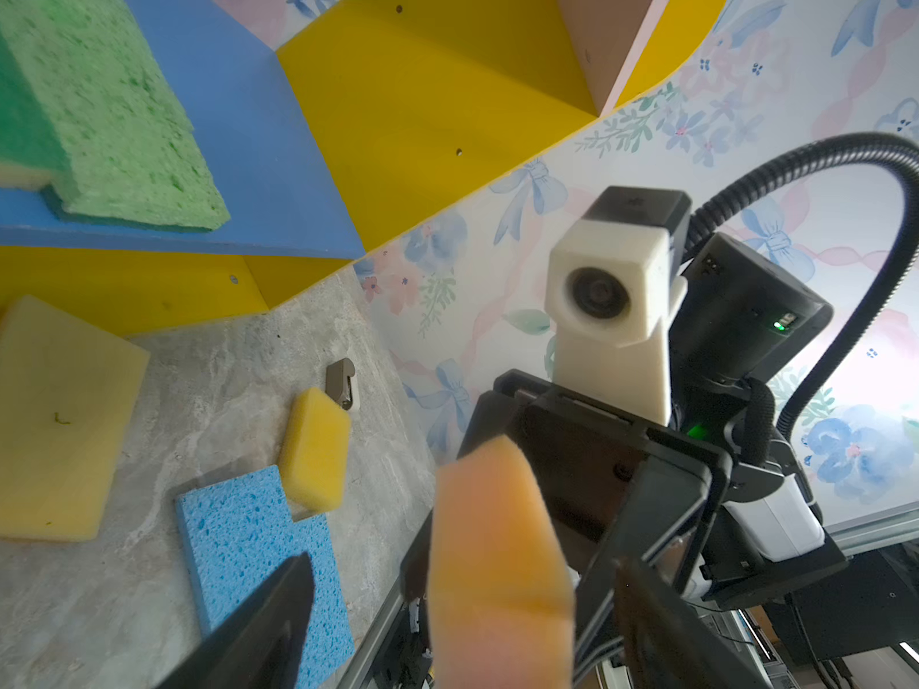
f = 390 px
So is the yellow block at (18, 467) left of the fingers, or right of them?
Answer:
left
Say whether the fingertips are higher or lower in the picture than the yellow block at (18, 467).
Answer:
lower
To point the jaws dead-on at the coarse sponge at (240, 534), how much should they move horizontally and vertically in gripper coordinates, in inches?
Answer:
left 6.5 inches; down 6.2 inches
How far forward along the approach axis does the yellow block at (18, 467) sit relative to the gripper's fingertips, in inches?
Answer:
roughly 3.6 inches
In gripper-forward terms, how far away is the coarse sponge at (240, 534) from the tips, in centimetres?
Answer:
roughly 14.5 centimetres
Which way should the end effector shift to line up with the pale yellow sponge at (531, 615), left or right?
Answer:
right
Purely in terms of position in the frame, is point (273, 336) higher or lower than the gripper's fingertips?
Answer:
higher
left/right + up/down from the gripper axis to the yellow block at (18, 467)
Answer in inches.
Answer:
left 8.8 inches; down 1.9 inches
